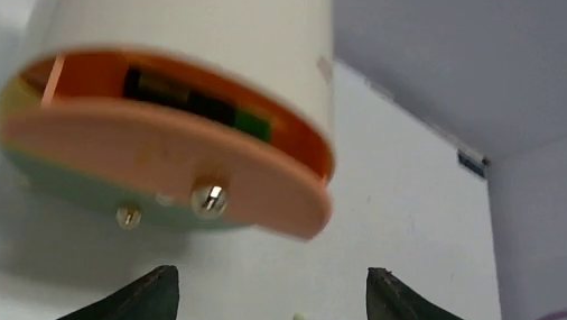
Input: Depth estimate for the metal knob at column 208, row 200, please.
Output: About 25.2 cm.
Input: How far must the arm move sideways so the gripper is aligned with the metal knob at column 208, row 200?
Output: Left 4.0 cm.
